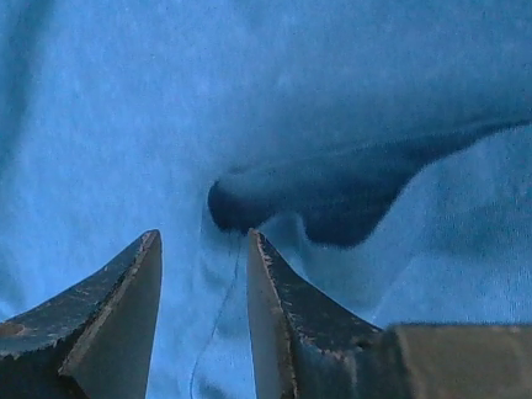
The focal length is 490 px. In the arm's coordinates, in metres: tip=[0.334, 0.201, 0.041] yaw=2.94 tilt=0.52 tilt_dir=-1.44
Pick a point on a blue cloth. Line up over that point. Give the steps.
Blue cloth: pixel (52, 69)
Where the gripper would land: (214, 218)
Gap right in the picture: about -0.055 m
Gap up in the picture: about 0.049 m
Picture right, in the arm's axes = (cos(yaw), sin(yaw)) = (cos(2.94), sin(2.94)) = (-0.980, 0.200)
Picture up, in the arm's axes = (-sin(yaw), cos(yaw)) = (-0.200, -0.980)
Move = gap right * picture right + gap up * picture up = -0.055 * (-0.980, 0.200) + 0.049 * (-0.200, -0.980) = (0.044, -0.059) m
New position = tip + move = (0.334, 0.201) + (0.044, -0.059) = (0.378, 0.142) m
Length of the move = sqrt(0.044^2 + (-0.059)^2) = 0.074 m
Already lined up (within 0.02 m)? 0.074 >= 0.02, so no
